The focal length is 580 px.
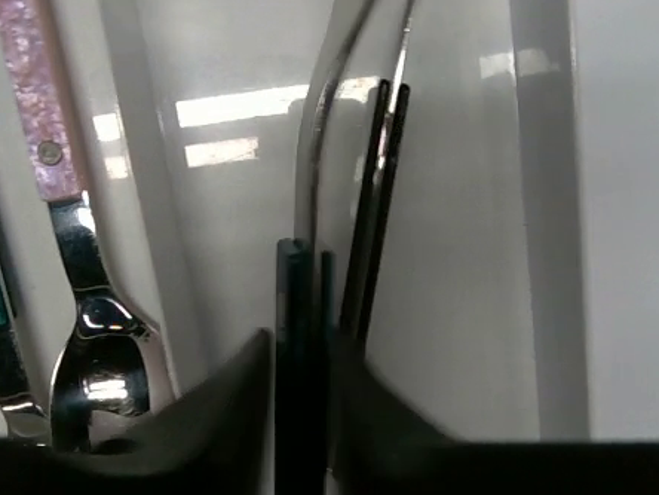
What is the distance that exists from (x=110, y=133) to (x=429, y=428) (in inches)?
4.75

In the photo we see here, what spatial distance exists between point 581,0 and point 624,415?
0.409 feet

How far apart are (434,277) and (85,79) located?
4.37 inches

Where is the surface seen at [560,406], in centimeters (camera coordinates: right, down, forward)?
(7.3, 5.0, 18.0)

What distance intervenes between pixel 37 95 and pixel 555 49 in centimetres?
13.8

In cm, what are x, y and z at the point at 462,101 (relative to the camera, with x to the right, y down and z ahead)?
(3.7, -4.0, 16.2)

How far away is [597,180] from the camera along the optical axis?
0.168 meters

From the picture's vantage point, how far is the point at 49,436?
6.36 inches

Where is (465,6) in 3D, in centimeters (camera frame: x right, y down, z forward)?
(3.6, -6.4, 15.8)

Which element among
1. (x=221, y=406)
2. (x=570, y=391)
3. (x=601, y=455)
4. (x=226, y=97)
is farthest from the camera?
(x=570, y=391)

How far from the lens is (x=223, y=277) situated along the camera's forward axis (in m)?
0.168

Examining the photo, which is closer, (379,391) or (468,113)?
(379,391)

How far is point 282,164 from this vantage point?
0.163 meters

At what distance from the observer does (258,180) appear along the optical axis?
16.3cm

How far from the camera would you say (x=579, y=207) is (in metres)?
0.169

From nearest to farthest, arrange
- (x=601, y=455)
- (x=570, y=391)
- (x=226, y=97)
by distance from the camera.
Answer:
(x=601, y=455)
(x=226, y=97)
(x=570, y=391)

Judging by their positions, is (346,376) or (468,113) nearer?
(346,376)

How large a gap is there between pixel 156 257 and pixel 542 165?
11.3 cm

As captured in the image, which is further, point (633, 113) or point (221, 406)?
point (633, 113)

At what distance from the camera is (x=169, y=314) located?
0.169m

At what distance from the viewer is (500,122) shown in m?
0.164

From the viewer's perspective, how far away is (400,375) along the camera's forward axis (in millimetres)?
176
